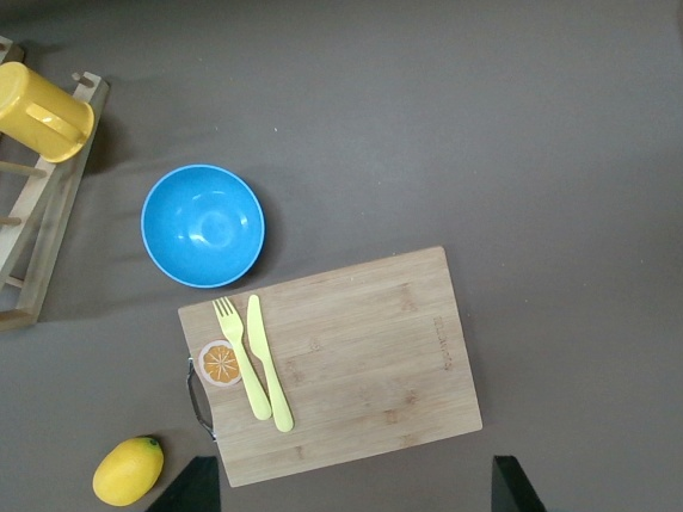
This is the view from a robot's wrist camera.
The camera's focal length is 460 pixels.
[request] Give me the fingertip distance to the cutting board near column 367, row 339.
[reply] about 40.1 cm
